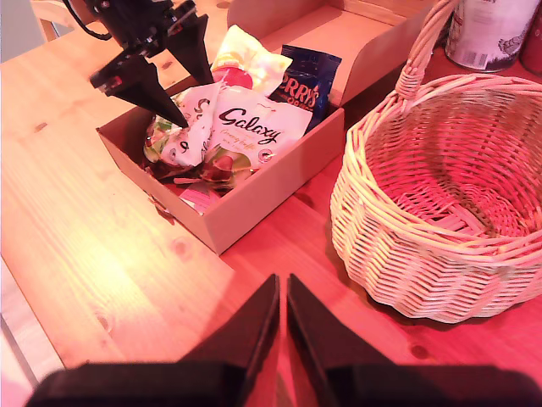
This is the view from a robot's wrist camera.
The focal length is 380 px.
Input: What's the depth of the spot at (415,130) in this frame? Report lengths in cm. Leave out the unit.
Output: 37.4
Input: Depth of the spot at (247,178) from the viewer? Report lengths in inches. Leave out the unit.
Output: 14.1
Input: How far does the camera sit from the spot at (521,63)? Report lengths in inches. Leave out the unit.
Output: 21.5
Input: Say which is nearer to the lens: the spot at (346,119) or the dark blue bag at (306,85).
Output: dark blue bag at (306,85)
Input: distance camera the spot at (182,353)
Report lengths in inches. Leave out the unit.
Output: 13.0
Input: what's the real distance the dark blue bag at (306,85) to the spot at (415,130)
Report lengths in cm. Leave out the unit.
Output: 12.5
